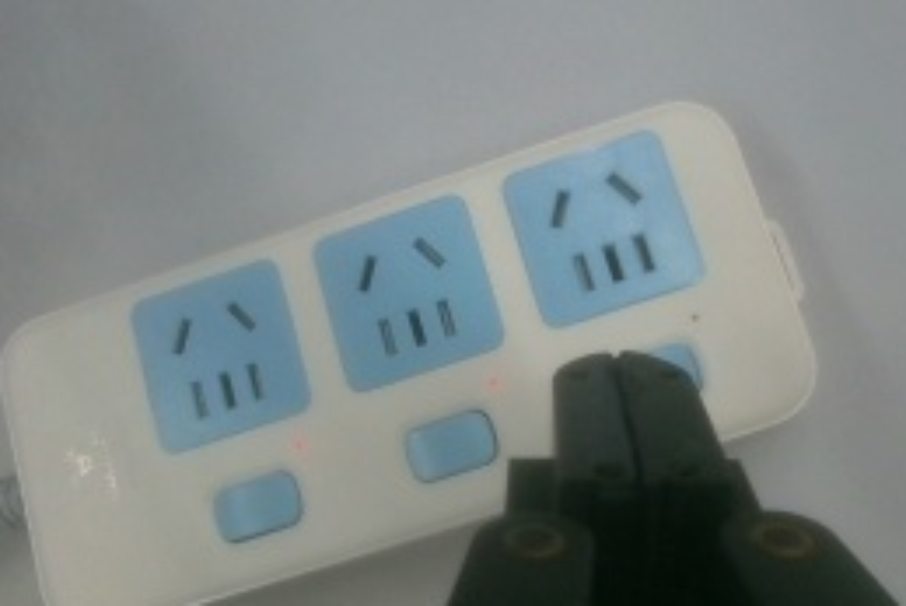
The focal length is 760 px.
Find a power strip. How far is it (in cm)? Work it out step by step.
Pixel: (274, 408)
Edge pixels: (21, 489), (784, 244)
Span in pixels = √((784 − 21)² + (489 − 244)²) = 801 px
True span ≈ 16.7 cm
Distance = focal length × true span / span in pixels = 760 × 16.7 / 801 = 15.8 cm
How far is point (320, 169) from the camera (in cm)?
19.4
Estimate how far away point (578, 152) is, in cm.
15.7
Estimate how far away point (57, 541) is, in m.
0.158
